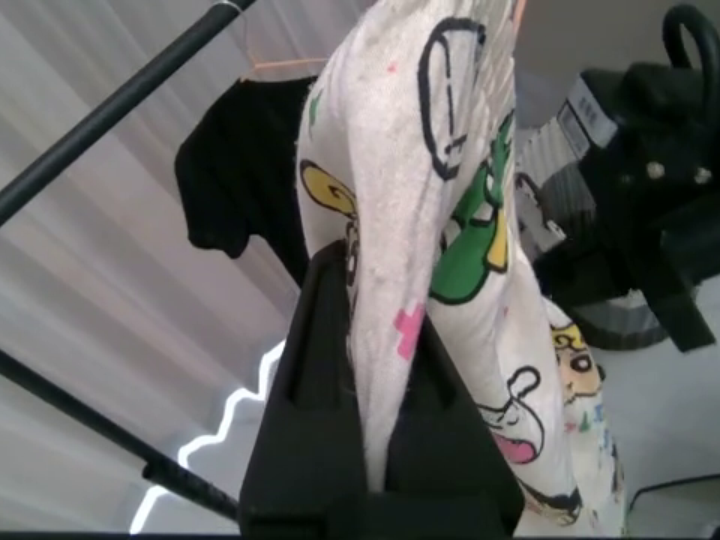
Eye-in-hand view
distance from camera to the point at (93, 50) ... 857 mm
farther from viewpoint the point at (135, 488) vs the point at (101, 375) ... the point at (135, 488)
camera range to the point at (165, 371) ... 1327 mm
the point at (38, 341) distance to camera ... 1025 mm
